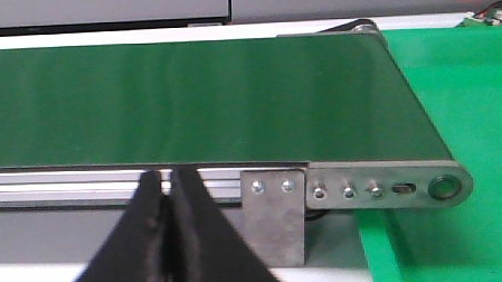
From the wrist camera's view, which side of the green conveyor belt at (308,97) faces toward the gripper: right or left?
left

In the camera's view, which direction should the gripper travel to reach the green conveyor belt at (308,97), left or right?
right

